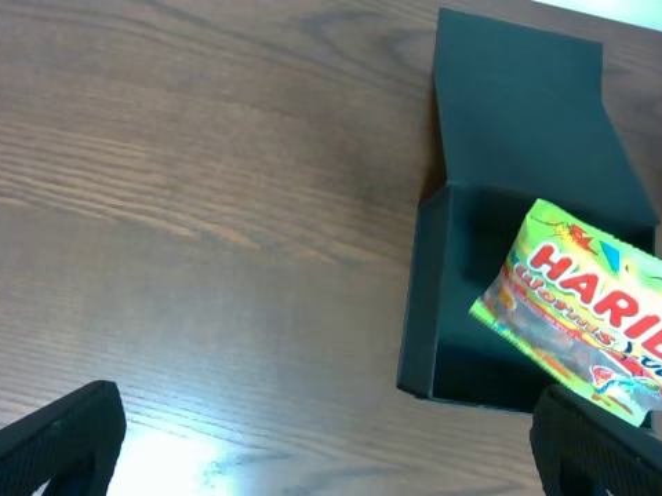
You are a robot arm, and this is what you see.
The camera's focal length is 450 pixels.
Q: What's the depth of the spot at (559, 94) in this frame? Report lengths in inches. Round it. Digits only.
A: 20
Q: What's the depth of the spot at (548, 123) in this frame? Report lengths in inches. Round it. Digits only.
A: 18
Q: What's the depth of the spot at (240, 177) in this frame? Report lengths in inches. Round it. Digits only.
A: 18
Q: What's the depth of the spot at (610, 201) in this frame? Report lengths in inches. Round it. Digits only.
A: 16
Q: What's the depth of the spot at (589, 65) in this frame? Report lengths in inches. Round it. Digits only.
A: 20
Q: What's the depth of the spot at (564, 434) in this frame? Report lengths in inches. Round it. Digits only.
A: 3
